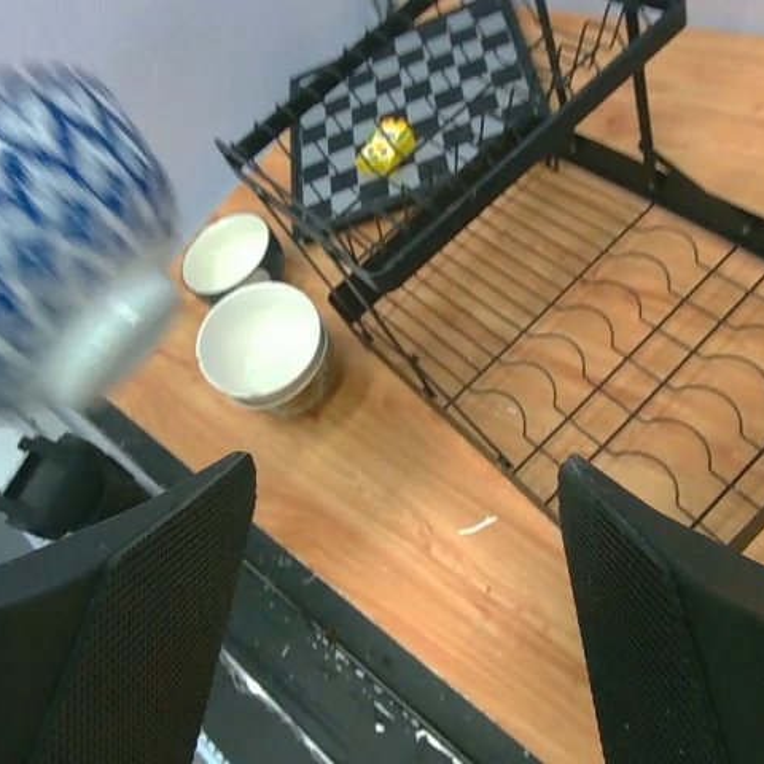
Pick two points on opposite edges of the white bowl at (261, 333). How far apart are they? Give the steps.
True size: about 11.8 cm
Edge pixels: (209, 382), (312, 305)
Apparent size = sqrt((312 - 209)^2 + (382 - 305)^2) = 129 px
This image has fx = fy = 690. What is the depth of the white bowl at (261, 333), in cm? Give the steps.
Distance from the camera = focal length * true size / apparent size = 690 * 11.8 / 129 = 63.1 cm
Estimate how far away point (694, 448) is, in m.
0.53
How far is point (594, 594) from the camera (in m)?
0.11
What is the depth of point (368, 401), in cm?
66.1
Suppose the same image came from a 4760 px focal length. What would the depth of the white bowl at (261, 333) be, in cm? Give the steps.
Distance from the camera = focal length * true size / apparent size = 4760 * 11.8 / 129 = 435.4 cm
